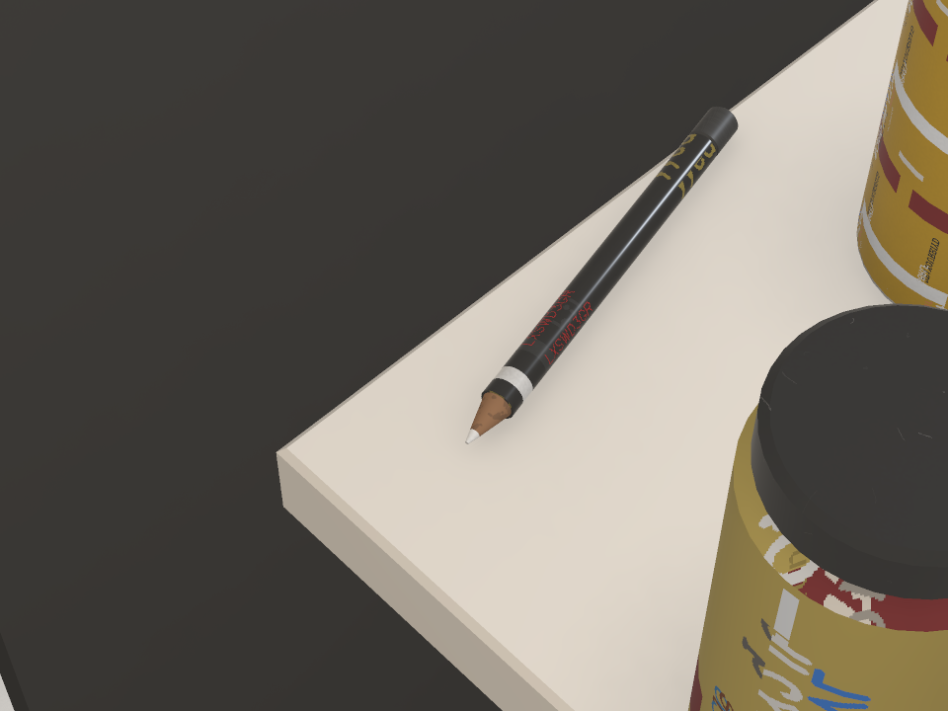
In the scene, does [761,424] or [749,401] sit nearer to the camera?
[761,424]

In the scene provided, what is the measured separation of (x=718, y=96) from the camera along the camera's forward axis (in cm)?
110.0

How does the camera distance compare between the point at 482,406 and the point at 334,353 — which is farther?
the point at 334,353

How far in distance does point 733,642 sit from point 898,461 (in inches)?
2.45

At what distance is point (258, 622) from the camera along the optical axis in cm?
108.1

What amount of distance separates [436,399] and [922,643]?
0.636 ft

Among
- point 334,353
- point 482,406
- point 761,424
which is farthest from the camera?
point 334,353

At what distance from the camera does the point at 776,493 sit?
14.41 inches

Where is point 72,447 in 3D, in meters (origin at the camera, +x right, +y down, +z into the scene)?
(-0.167, 0.038, 0.859)

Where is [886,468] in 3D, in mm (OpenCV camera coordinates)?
(72, 20, 364)

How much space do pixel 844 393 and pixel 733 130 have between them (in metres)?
0.224

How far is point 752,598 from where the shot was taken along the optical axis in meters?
0.389

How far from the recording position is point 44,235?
29.99 inches

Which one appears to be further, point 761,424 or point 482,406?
point 482,406

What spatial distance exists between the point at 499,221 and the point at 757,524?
639mm

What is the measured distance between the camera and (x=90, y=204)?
30.32 inches

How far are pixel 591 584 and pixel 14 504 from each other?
41.1 centimetres

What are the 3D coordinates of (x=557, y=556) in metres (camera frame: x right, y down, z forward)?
(0.021, 0.049, 0.509)

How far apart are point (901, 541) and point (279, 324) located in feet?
1.928

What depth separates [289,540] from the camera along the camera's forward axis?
1051 mm

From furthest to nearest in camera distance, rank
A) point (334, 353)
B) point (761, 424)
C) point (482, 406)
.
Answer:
point (334, 353) > point (482, 406) > point (761, 424)

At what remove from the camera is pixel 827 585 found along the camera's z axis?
369 millimetres

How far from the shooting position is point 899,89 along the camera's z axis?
51.0 cm
